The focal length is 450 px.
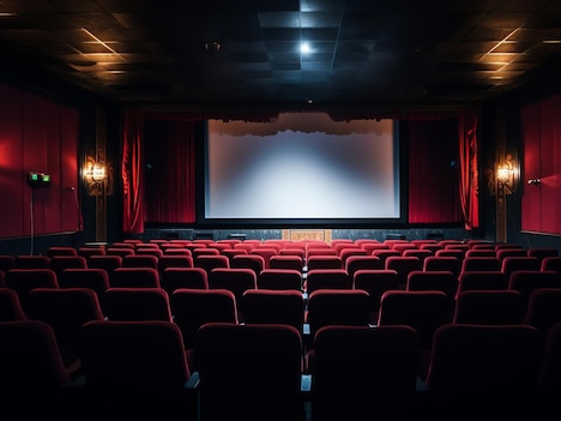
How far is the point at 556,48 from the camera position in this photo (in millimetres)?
6931

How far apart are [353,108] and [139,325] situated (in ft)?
32.6

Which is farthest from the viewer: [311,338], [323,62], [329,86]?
[329,86]

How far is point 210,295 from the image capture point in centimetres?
288

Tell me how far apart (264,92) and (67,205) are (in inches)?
191

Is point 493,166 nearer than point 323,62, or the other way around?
point 323,62

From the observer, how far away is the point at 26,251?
331 inches

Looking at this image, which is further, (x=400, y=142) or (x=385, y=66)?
(x=400, y=142)

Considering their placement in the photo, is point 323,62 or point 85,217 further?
point 85,217

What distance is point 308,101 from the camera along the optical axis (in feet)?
36.2

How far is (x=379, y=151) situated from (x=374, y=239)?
231 centimetres

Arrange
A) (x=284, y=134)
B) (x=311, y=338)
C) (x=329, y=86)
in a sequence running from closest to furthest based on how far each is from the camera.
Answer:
(x=311, y=338)
(x=329, y=86)
(x=284, y=134)

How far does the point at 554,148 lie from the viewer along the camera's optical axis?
27.5 ft

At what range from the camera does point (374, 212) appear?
38.2 feet

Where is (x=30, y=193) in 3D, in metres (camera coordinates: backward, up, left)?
(-8.51, 0.31, 4.59)

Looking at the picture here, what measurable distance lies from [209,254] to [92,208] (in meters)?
5.79

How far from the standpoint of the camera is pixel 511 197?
10073 mm

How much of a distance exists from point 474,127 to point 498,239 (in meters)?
2.82

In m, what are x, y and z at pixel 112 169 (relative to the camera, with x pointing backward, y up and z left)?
(-11.23, 1.00, 4.12)

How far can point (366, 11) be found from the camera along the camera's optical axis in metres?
5.62

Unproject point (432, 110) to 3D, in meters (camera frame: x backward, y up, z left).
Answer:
(-10.92, 2.48, -3.78)

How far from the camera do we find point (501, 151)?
33.8 ft

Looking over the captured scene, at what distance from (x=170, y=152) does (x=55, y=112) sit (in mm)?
3161
